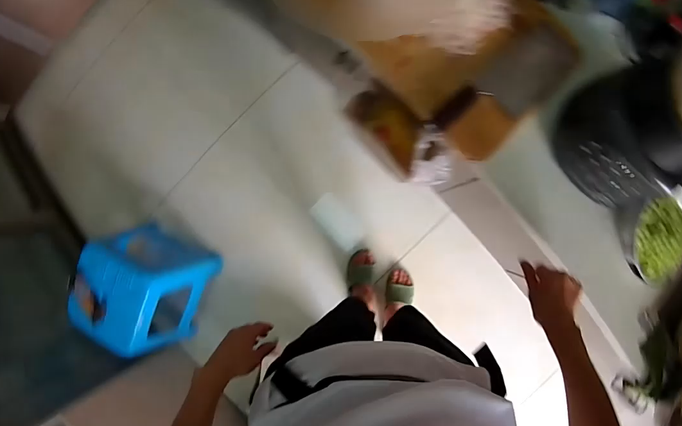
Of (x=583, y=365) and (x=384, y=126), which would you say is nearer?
(x=583, y=365)

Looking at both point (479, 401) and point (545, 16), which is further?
point (545, 16)

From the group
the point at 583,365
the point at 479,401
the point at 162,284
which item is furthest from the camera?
the point at 162,284

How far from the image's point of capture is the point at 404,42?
1.965 ft

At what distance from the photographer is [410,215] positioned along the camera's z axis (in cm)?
135.5

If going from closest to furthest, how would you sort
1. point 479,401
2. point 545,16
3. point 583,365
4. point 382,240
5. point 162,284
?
point 479,401, point 583,365, point 545,16, point 162,284, point 382,240

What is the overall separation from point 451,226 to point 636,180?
902 mm

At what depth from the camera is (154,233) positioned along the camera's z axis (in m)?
1.39

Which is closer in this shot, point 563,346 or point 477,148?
point 563,346

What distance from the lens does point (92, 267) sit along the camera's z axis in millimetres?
1062

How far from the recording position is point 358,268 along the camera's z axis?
4.549ft

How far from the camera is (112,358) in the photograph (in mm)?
1206

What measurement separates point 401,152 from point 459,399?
1.628ft

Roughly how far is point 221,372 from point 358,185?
1.00 meters

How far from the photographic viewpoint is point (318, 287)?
4.703 ft

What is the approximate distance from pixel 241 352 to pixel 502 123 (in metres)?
0.52

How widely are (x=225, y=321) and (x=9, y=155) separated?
1.44m

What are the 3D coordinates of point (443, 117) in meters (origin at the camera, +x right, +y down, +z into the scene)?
(0.155, -0.146, 0.574)

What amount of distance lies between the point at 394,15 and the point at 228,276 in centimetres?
113.2

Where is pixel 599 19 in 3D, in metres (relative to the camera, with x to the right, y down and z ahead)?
(0.483, -0.369, 0.555)

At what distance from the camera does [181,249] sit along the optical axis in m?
1.37

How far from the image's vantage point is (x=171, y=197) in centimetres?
146.7

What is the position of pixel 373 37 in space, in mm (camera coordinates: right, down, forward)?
(56, -295, 617)
